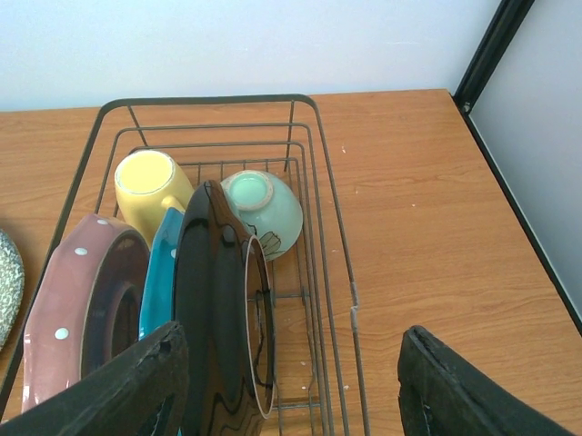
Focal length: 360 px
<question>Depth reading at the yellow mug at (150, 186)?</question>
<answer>Approximately 13.2 inches</answer>
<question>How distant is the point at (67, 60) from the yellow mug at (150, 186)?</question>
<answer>Approximately 13.1 inches</answer>
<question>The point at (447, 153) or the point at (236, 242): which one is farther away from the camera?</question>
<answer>The point at (447, 153)</answer>
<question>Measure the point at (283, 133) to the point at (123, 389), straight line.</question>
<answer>Approximately 20.3 inches</answer>
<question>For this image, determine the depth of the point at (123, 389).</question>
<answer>Approximately 2.4 inches</answer>
